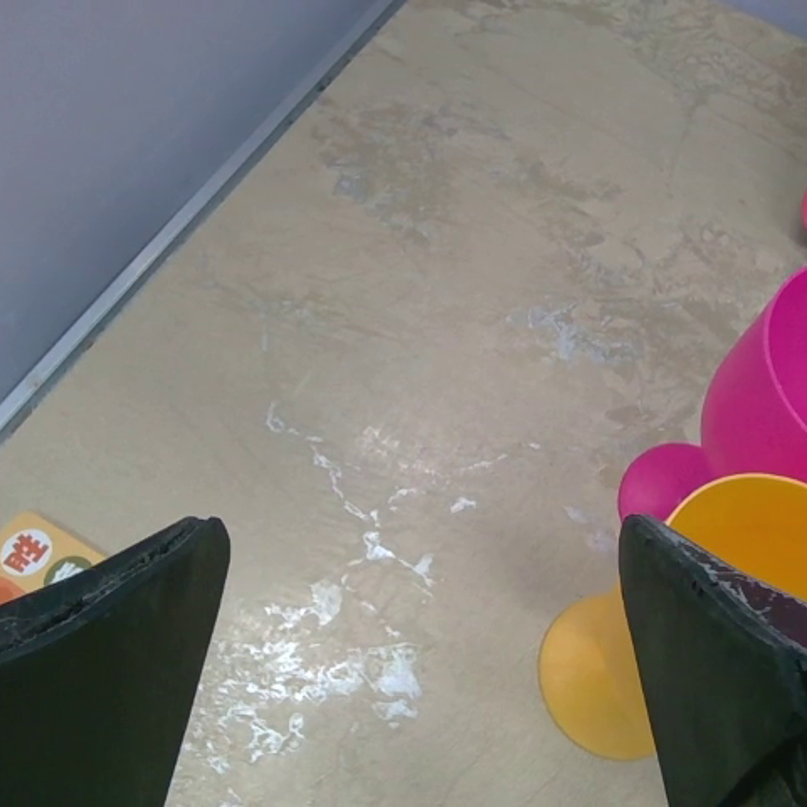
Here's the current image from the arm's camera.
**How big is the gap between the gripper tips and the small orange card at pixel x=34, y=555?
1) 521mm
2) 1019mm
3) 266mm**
3

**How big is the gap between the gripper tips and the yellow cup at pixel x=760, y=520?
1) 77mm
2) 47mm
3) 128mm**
3

